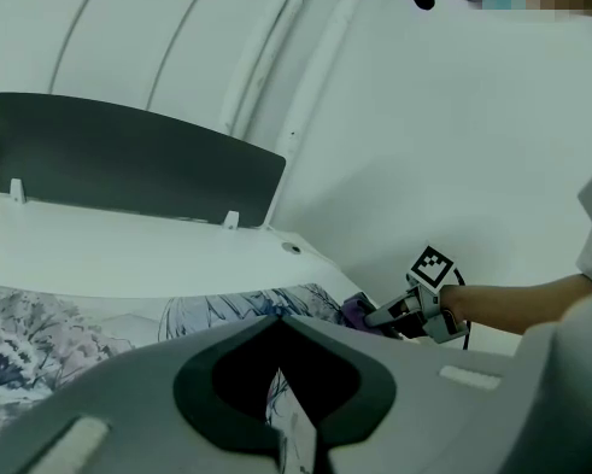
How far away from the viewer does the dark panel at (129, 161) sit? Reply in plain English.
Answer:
28.8 centimeters, roughly.
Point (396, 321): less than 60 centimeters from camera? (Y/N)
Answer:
Y
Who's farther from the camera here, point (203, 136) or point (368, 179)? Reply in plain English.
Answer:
Point (368, 179) is farther.
